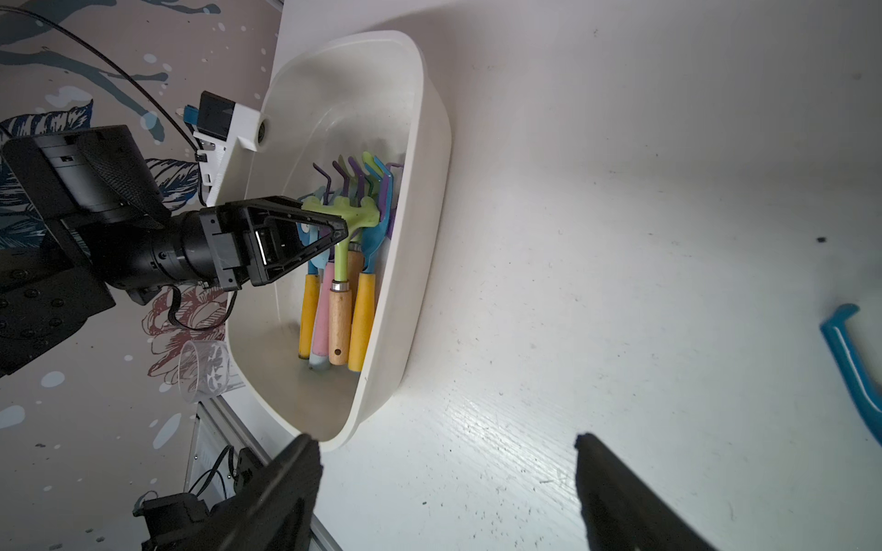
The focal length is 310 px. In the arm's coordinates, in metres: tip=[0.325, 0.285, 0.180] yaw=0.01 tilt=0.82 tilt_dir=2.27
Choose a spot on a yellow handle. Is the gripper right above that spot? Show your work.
Yellow handle: pixel (363, 318)
Spot straight below the gripper: (569, 374)
Error right in the picture ~ -0.198 m
Error up in the picture ~ 0.038 m
Picture right, in the arm's axes = (cos(yaw), sin(yaw)) = (cos(0.01), sin(0.01)) = (1.000, 0.010)
Picture up, in the arm's axes = (-sin(yaw), cos(yaw)) = (-0.010, 1.000)
Move = error right * picture right + error up * picture up = -0.198 * (1.000, 0.010) + 0.038 * (-0.010, 1.000) = (-0.198, 0.036) m
Target = tip + move = (0.325, 0.285) + (-0.198, 0.036) = (0.127, 0.321) m
Distance to move = sqrt((-0.198)**2 + 0.036**2) = 0.201 m
Lined up (within 0.02 m)? 0.201 >= 0.02, so no
